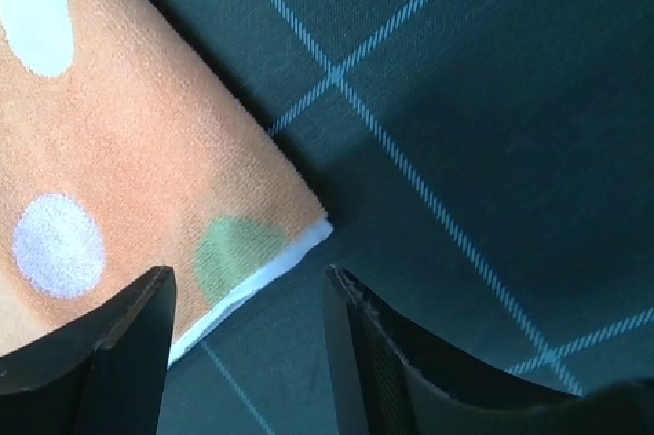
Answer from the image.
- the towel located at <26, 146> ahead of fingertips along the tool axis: 8cm.
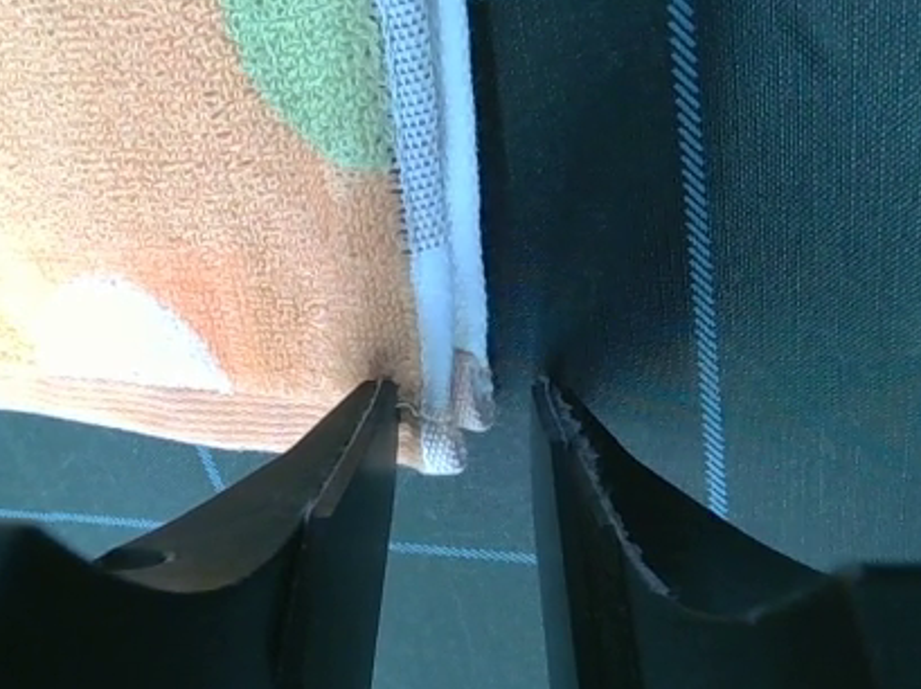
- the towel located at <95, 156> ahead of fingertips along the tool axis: 3cm.
